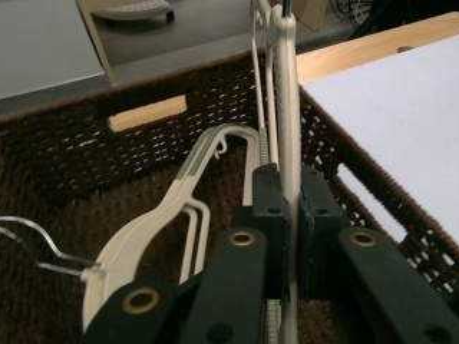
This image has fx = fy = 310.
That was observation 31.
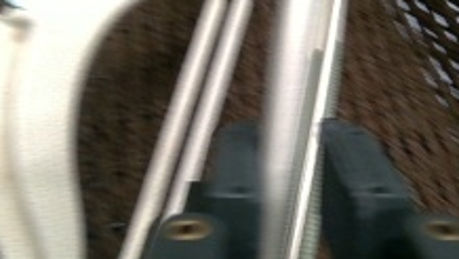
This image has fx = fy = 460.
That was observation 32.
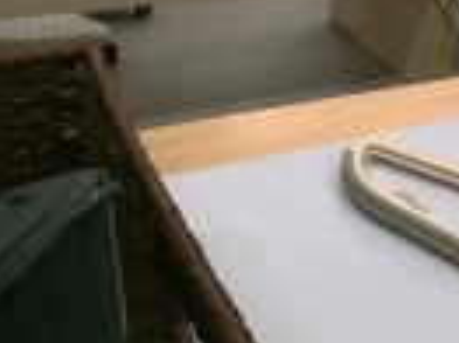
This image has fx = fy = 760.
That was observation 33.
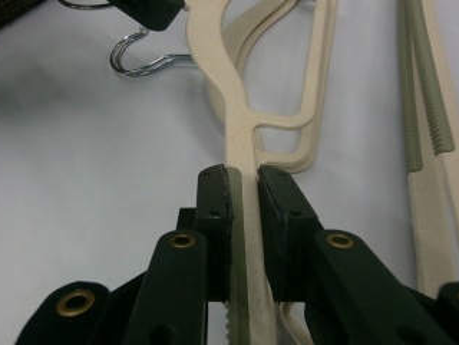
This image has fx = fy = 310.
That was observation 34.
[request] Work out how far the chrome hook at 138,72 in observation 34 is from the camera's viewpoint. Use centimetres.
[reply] 22 cm
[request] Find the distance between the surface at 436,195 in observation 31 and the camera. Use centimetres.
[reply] 35 cm
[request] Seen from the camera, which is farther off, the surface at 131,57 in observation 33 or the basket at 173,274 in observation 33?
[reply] the surface at 131,57 in observation 33
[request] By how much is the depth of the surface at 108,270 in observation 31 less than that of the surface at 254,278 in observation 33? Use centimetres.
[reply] 19 cm
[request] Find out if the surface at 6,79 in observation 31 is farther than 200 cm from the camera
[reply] no
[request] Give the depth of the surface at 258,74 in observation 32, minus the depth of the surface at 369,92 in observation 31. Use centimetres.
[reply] -22 cm
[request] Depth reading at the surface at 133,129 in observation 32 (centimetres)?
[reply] 21 cm
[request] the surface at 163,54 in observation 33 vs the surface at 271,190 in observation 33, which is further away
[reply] the surface at 163,54 in observation 33
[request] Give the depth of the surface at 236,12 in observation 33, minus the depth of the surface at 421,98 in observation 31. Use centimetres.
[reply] 192 cm
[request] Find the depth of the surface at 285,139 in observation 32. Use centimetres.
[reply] 10 cm
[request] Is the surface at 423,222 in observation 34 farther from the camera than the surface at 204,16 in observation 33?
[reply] no
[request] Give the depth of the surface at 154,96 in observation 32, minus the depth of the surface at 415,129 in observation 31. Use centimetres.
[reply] -19 cm
